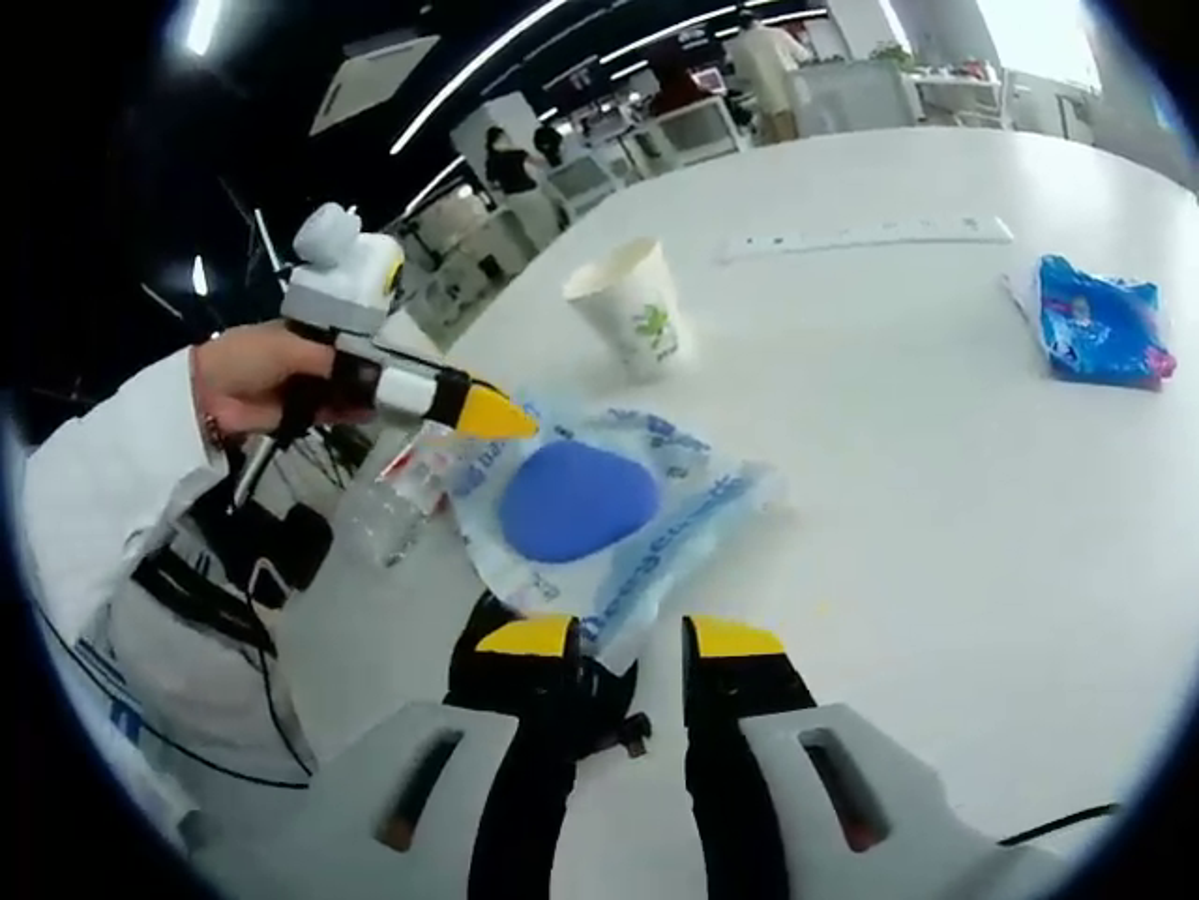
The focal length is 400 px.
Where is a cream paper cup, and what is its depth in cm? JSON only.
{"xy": [626, 299], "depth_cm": 22.3}
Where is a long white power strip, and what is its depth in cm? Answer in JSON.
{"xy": [797, 242], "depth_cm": 31.0}
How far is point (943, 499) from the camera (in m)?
0.124
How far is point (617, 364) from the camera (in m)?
0.310
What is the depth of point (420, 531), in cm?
28.3
